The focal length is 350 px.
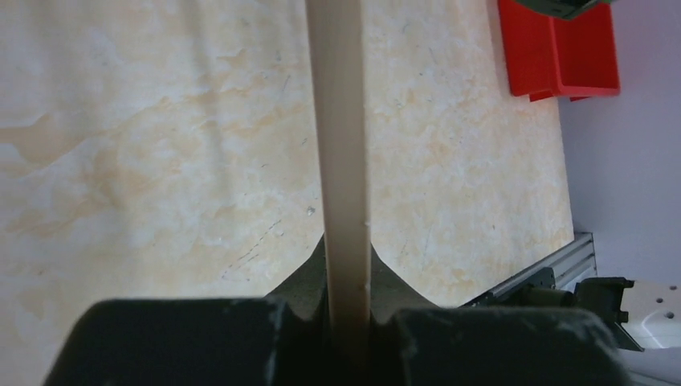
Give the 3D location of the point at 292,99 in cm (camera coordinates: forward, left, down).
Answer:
(32.4, 5.0, -8.8)

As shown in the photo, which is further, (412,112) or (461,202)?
(461,202)

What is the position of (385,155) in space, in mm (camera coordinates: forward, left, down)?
(391, -44, -42)

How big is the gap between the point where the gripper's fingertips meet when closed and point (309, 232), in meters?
0.18

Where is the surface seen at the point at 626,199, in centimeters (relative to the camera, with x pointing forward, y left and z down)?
(68.0, -55.6, 1.3)

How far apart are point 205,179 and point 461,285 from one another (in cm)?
35.0

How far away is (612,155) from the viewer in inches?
27.06

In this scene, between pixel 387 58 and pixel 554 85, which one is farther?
pixel 554 85

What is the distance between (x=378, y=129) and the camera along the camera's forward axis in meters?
0.39

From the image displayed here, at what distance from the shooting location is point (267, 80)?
30.9cm

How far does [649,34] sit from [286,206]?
737 millimetres

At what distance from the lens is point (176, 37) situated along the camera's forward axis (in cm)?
26.5

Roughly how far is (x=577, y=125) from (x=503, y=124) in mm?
300

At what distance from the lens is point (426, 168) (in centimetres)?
43.0

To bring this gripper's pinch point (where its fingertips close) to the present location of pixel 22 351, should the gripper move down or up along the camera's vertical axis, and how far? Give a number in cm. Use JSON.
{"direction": "down", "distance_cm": 7.5}

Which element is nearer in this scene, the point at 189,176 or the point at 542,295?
the point at 189,176

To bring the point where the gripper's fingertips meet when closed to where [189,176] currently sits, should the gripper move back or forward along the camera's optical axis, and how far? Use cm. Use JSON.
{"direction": "forward", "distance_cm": 11.7}

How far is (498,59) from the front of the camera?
21.62 inches

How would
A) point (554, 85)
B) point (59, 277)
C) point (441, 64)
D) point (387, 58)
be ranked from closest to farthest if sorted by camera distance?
point (59, 277) < point (387, 58) < point (441, 64) < point (554, 85)

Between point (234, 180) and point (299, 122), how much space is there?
0.08 meters

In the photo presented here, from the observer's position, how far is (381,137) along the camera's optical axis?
38.8 centimetres

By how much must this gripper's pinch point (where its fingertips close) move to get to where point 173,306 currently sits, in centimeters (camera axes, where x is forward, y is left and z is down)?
(-11.6, 1.7, -0.8)

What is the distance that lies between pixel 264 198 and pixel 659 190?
737mm

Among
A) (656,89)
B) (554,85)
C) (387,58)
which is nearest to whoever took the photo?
(387,58)

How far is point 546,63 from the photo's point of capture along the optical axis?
1.665 ft

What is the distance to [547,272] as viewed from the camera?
23.44 inches

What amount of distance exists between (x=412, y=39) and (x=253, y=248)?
31.7 cm
